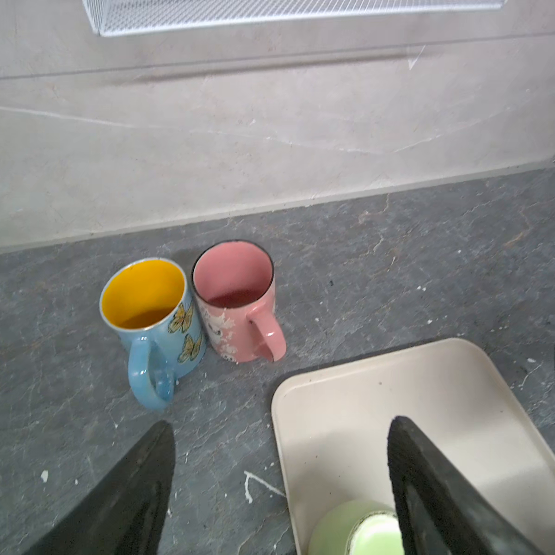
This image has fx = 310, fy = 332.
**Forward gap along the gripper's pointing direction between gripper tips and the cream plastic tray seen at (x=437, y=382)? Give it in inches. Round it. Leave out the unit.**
8

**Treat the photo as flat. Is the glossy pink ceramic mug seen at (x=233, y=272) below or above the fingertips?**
Above

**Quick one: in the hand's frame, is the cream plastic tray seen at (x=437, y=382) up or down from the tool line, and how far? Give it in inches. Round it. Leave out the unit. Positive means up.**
-8

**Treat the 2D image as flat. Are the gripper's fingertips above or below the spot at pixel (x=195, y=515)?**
Above

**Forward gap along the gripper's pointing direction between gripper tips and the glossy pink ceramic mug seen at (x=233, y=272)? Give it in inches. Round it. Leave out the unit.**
11

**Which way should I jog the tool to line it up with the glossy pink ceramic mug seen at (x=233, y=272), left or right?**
left

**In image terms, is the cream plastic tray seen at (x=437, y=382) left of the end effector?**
No

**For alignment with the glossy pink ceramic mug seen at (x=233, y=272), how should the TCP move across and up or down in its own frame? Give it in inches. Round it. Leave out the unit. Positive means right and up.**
(-2, -4)

